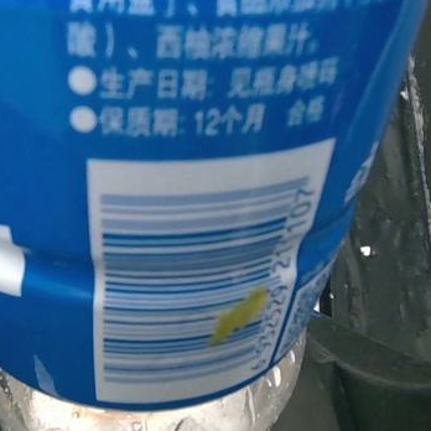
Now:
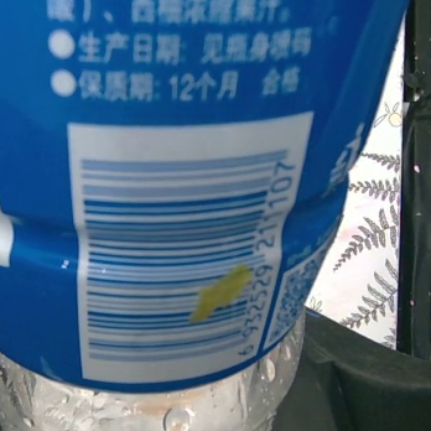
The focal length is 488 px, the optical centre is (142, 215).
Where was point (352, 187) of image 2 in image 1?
hidden
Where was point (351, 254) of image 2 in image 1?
hidden
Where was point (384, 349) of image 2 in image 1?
on the gripper
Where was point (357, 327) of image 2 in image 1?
hidden
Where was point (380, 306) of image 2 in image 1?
hidden
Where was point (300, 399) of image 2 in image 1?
on the gripper
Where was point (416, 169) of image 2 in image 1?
hidden
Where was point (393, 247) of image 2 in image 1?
hidden
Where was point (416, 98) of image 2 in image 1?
hidden
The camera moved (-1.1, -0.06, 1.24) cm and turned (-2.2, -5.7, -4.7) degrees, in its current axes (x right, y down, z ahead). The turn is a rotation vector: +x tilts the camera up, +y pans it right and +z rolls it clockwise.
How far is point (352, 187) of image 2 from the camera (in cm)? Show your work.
Same point in image 1: hidden, so can't triangulate
Depth by eye ≈ 26.8 cm
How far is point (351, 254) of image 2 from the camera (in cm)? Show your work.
Same point in image 1: hidden, so can't triangulate
Depth by eye ≈ 25.8 cm
